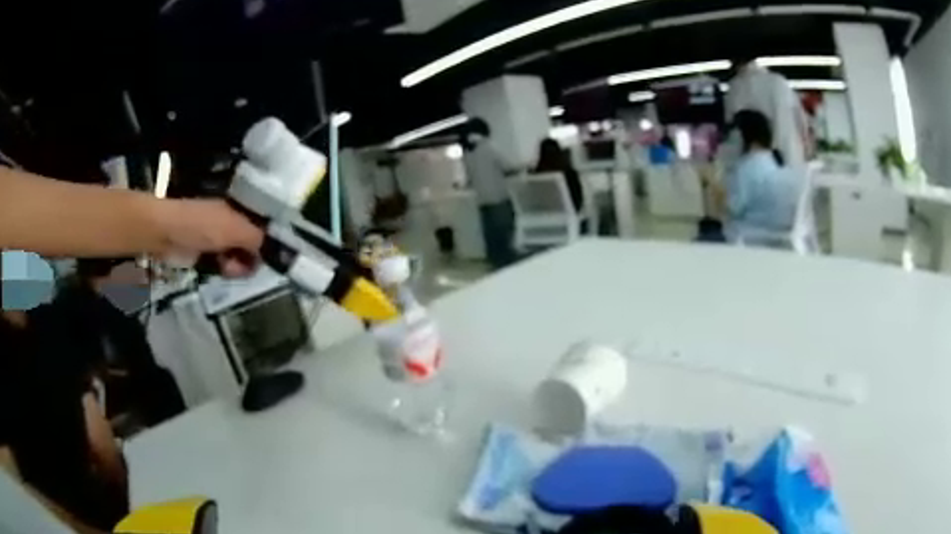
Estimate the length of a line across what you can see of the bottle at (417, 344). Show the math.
Real size ≈ 6.0 cm
Edge pixels: (377, 352), (440, 340)
Apparent size = √((440 − 377)² + (352 − 340)²) = 64 px
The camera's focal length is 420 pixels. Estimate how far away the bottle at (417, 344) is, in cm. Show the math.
Depth = focal length × real size ÷ apparent size = 420 × 6.0 ÷ 64 = 39.4 cm
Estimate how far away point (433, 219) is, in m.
4.787
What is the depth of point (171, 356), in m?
1.606
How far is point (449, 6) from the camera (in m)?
2.702
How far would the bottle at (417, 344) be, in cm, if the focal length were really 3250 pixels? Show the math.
Depth = focal length × real size ÷ apparent size = 3250 × 6.0 ÷ 64 = 304.7 cm
